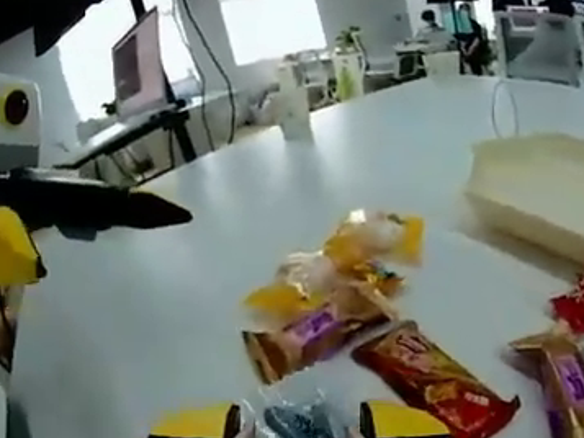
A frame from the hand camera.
<question>Range to pixel column 327, row 200?
A) 63.8 cm
B) 33.9 cm</question>
<answer>B)</answer>
<question>Range to the container @ column 573, row 195?
A) 22.8 cm
B) 15.0 cm</question>
<answer>A)</answer>
<question>Range to pixel column 58, row 80?
A) 319.9 cm
B) 602.3 cm
C) 169.9 cm
D) 1133.8 cm</question>
<answer>A)</answer>
<question>Range to pixel column 434, row 152?
A) 75.4 cm
B) 38.8 cm</question>
<answer>B)</answer>
<question>Range to pixel column 380, row 422?
A) 2.0 cm
B) 4.1 cm
C) 8.3 cm
D) 16.9 cm</question>
<answer>C)</answer>
<question>Range to pixel column 25, row 259?
A) 17.0 cm
B) 3.9 cm
C) 8.2 cm</question>
<answer>C)</answer>
<question>Pixel column 146, row 383 and pixel column 485, row 154: how much farther off is the second one?
A) 37.7 cm
B) 11.2 cm
C) 16.8 cm
D) 25.2 cm</question>
<answer>B)</answer>
